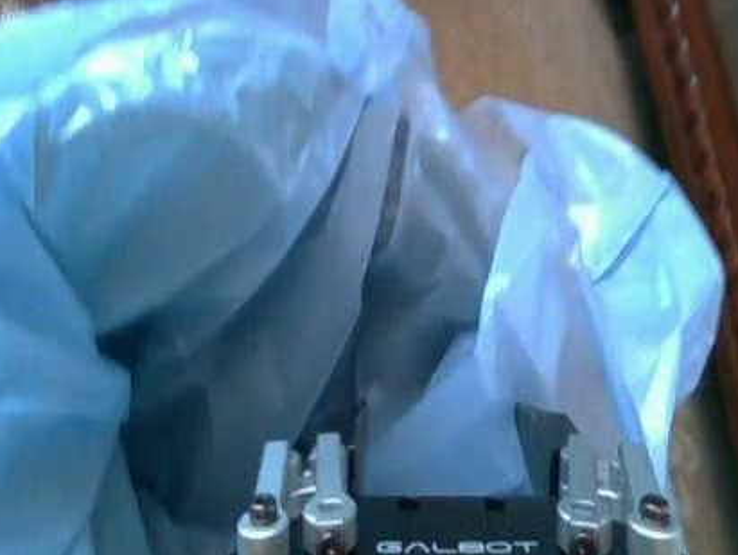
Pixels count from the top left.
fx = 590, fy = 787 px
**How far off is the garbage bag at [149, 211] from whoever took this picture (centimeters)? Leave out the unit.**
17.0

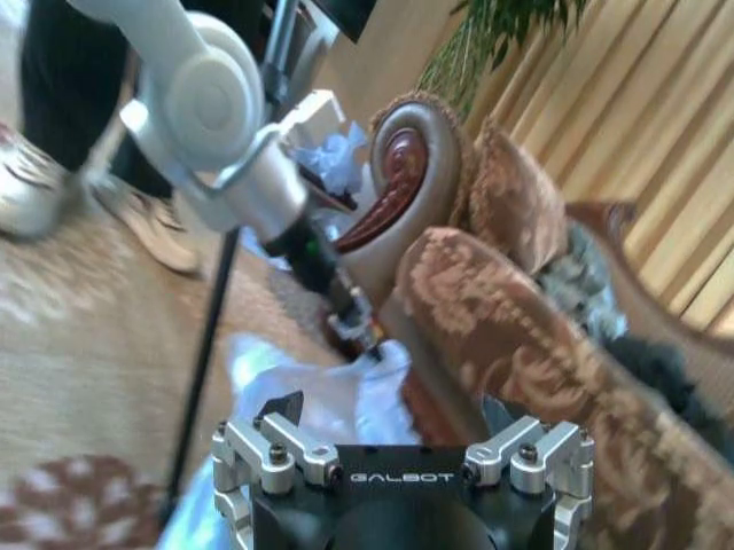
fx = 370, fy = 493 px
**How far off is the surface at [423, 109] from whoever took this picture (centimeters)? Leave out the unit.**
105.2

